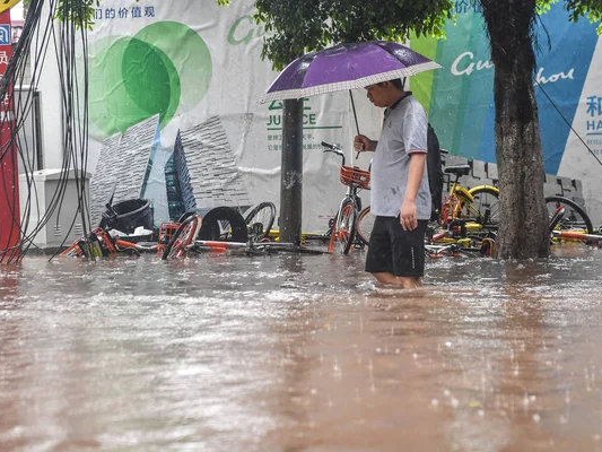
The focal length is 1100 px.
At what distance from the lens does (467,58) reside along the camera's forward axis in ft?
47.7

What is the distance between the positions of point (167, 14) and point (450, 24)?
4.16 meters

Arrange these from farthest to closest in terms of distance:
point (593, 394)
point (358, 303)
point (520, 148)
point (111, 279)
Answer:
point (520, 148), point (111, 279), point (358, 303), point (593, 394)

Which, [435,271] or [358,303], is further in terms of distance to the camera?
[435,271]

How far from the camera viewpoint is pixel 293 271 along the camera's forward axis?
10.4 m

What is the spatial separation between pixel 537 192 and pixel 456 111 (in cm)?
322

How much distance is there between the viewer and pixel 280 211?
1422cm

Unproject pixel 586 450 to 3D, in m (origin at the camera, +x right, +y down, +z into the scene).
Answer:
(0.86, 0.68, 3.32)

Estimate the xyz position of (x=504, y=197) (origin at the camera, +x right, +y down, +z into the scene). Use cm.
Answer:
(217, -31, 1175)

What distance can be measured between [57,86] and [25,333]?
36.4 feet

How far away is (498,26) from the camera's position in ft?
37.7

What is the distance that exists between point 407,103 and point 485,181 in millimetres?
7789

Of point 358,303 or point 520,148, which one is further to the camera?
point 520,148

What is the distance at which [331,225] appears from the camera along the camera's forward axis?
46.6 ft

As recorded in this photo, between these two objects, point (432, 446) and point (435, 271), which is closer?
point (432, 446)

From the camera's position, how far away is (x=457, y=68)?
1456 centimetres

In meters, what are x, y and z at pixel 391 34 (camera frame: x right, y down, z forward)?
(0.99, -2.10, 12.09)

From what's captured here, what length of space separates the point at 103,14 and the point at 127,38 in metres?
0.52

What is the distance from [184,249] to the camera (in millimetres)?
12764

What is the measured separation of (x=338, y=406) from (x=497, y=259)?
8015 mm

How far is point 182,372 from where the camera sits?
180 inches

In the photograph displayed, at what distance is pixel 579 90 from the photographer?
14.2 metres

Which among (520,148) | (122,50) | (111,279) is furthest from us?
(122,50)
